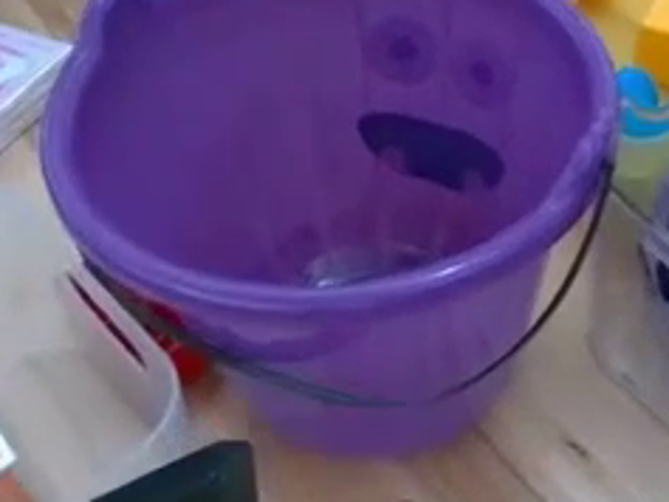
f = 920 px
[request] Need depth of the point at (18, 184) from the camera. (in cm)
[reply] 47.2 centimeters
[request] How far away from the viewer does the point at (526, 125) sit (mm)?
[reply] 323 millimeters
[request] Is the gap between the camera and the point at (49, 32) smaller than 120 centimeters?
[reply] Yes
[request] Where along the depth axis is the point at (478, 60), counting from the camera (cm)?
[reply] 33.3 centimeters
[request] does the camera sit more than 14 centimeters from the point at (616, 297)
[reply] Yes
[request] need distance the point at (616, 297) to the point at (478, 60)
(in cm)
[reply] 10.2 centimeters
